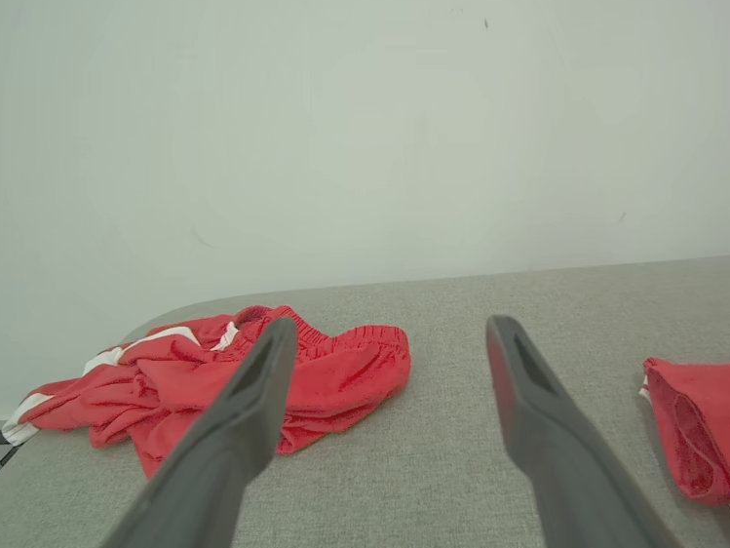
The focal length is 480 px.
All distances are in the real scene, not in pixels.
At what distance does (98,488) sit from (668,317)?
43.7 cm

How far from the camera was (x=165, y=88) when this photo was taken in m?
0.627

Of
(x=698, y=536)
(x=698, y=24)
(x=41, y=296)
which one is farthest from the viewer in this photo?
(x=41, y=296)

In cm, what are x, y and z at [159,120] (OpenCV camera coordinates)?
(-26.4, -19.7, 64.1)

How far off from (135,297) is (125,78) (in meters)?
0.307

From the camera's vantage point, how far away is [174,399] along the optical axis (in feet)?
0.991

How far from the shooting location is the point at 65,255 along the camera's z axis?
2.372 ft

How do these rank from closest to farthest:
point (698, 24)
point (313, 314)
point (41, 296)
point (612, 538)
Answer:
point (612, 538) → point (313, 314) → point (698, 24) → point (41, 296)

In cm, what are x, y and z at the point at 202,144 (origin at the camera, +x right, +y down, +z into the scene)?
(-21.1, -16.7, 64.7)

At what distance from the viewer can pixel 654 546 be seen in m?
0.058

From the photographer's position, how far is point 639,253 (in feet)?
2.148

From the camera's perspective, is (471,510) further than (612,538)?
Yes

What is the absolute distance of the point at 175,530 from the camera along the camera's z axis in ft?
0.200

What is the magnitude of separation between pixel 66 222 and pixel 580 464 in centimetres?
79.0

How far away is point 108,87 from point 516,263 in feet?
1.917

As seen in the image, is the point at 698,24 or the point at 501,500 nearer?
the point at 501,500

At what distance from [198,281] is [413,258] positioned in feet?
1.052

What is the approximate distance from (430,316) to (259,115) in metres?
0.367

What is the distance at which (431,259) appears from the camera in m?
0.682

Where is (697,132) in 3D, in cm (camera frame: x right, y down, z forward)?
(42.1, -18.0, 59.4)

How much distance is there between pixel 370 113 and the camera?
2.021 feet

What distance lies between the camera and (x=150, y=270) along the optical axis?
72.0 centimetres

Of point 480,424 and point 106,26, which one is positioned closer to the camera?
point 480,424
